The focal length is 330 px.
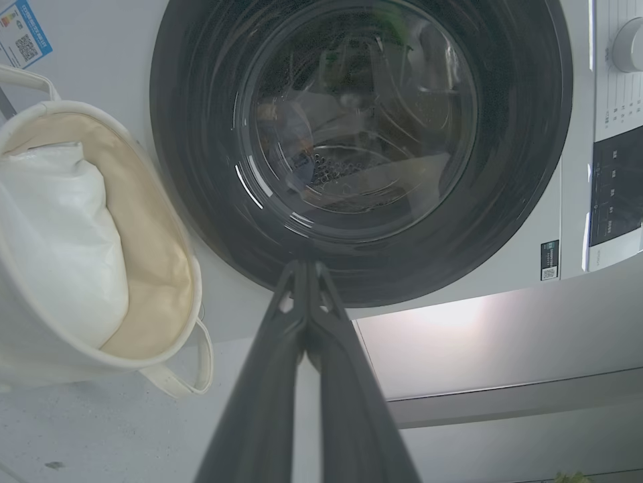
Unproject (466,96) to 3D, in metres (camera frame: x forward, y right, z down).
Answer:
(0.391, 0.174, -0.173)

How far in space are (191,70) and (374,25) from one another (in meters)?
0.220

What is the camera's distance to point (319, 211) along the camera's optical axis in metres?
0.499

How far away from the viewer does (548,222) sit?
439 millimetres

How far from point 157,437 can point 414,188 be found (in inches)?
25.35

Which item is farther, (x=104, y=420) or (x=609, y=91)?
(x=104, y=420)

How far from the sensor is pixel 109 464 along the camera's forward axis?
0.514 m

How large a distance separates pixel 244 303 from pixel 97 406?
0.919 ft

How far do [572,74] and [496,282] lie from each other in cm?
27.4

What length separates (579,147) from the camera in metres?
0.399

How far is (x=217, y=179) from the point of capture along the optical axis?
437mm

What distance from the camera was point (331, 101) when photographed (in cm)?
44.2

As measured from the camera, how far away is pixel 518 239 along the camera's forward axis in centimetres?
46.1

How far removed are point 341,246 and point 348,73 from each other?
23.0cm

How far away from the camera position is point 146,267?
49.1cm

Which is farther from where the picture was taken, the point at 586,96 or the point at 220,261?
the point at 220,261

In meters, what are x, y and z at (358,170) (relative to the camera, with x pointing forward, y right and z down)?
(0.479, 0.053, -0.103)

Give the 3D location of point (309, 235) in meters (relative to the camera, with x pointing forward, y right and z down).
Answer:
(0.481, -0.017, -0.009)

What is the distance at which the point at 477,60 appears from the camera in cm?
36.6

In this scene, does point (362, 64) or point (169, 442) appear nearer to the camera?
point (362, 64)

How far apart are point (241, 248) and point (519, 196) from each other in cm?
36.9
